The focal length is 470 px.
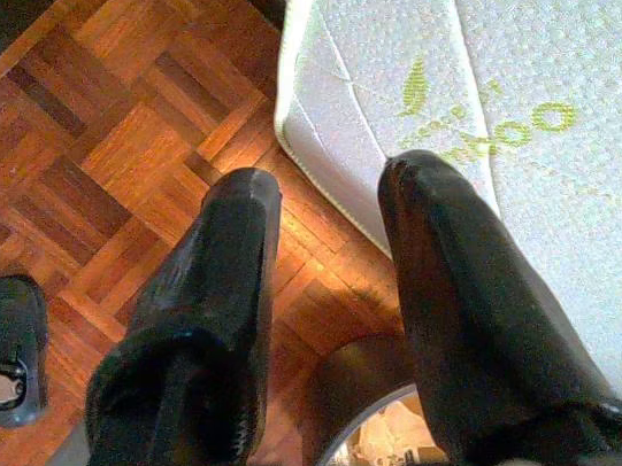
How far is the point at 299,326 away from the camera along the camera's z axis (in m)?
0.690

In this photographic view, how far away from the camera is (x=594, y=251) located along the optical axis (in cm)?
25.8

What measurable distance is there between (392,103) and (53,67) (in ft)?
1.814

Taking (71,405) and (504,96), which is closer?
(504,96)

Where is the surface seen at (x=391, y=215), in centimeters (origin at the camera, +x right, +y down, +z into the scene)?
(1.7, -0.4, 10.0)

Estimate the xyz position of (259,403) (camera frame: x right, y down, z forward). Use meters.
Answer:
(-0.008, 0.026, 0.072)

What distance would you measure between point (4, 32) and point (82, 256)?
315 mm

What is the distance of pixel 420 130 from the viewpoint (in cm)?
30.3

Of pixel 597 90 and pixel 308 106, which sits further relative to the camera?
pixel 308 106

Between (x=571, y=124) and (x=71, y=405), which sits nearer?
(x=571, y=124)

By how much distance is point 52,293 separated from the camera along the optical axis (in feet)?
2.143

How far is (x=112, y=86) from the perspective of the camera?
2.150 feet

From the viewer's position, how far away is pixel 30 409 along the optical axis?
61.1 centimetres

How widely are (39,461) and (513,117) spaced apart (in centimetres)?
75.1

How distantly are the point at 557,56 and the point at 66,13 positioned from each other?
2.225 ft

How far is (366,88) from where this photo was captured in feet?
1.027

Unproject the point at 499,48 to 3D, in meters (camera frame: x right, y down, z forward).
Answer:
(0.081, -0.080, 0.199)

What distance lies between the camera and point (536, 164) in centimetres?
23.9

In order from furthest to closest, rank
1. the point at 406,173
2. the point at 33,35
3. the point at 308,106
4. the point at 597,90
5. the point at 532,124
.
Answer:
the point at 33,35 → the point at 308,106 → the point at 532,124 → the point at 597,90 → the point at 406,173

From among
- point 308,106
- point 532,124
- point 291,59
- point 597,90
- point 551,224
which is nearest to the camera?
point 597,90

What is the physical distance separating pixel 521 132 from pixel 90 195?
1.945ft

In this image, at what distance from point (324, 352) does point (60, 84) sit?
534 mm

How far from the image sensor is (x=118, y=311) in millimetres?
660
